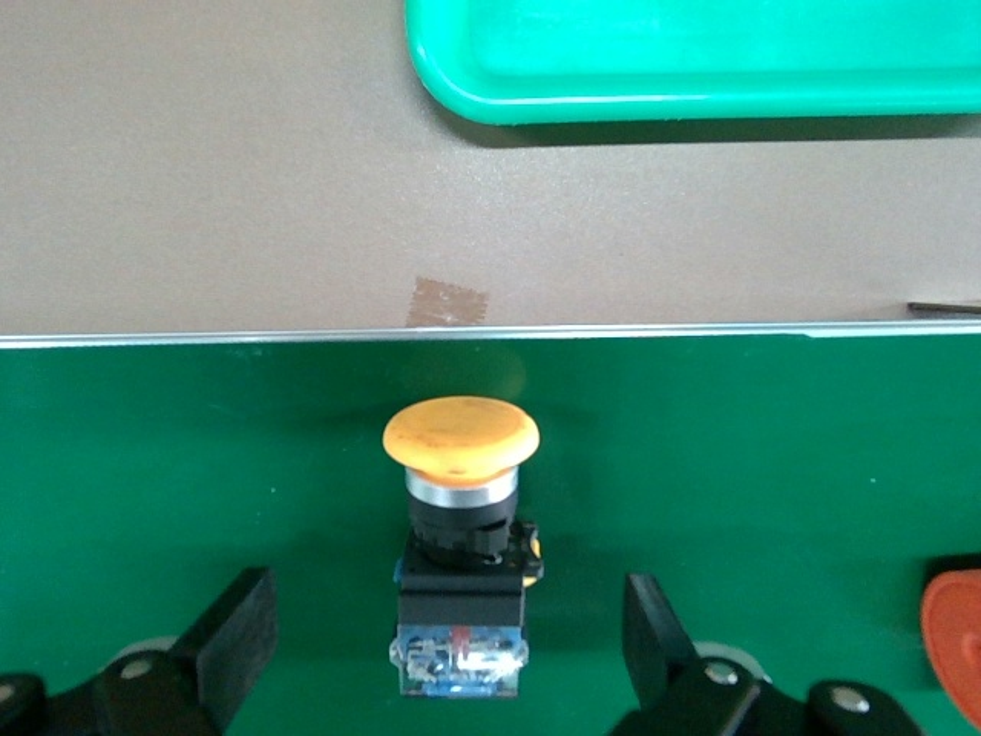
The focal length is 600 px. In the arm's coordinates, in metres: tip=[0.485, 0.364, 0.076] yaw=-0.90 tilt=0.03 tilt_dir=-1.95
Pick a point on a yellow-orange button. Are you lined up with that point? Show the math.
Yellow-orange button: at (462, 537)
Where the gripper would land: (455, 586)
Offset right in the image ≈ 0.003 m
Offset up in the image ≈ 0.022 m
Image right, in the arm's axes = (cos(yaw), sin(yaw)) = (cos(-0.90), sin(-0.90)) = (0.622, -0.783)
Image up, in the arm's axes = (-sin(yaw), cos(yaw)) = (0.783, 0.622)
Move = offset right · image right + offset up · image up = 0.003 · (0.622, -0.783) + 0.022 · (0.783, 0.622) = (0.019, 0.011) m
New position = tip + move = (0.485, 0.364) + (0.019, 0.011) = (0.504, 0.375) m
Distance to move = √(0.019² + 0.011²) = 0.022 m
Lined up (within 0.02 m)? 0.022 ≥ 0.02, so no
